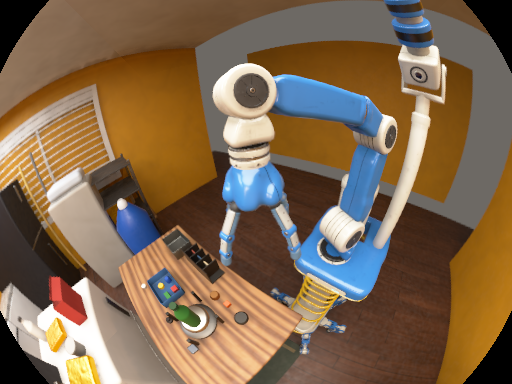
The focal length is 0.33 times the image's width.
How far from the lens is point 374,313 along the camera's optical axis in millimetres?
1075

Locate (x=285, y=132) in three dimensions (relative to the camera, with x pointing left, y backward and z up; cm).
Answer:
(-74.2, -405.5, 149.6)

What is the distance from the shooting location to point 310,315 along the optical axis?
3.401 ft

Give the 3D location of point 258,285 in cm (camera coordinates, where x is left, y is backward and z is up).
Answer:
(-2.6, -159.7, -97.9)

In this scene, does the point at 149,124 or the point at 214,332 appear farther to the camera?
the point at 149,124

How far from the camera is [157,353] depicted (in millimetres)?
630

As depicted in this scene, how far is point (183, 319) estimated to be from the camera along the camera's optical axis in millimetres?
472

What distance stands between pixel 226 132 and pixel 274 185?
0.101 metres

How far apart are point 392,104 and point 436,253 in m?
2.631

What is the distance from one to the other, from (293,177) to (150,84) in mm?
3189

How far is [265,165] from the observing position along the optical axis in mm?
239

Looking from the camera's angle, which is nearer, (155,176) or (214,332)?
(214,332)

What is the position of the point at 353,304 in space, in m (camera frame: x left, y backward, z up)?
(-0.966, -1.230, -1.114)

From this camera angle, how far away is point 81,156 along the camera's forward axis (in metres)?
1.476

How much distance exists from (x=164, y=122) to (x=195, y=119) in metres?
0.638

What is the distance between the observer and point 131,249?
1532 mm

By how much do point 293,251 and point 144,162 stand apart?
2908 mm

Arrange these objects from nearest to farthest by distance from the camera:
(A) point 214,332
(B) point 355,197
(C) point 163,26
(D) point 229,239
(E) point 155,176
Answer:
1. (D) point 229,239
2. (B) point 355,197
3. (A) point 214,332
4. (C) point 163,26
5. (E) point 155,176

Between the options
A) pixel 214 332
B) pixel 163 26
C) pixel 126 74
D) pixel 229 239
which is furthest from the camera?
pixel 126 74

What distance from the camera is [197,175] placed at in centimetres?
333.5

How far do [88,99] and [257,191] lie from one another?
284.9 centimetres

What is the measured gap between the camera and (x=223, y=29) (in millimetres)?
1651

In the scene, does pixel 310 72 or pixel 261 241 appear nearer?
pixel 261 241
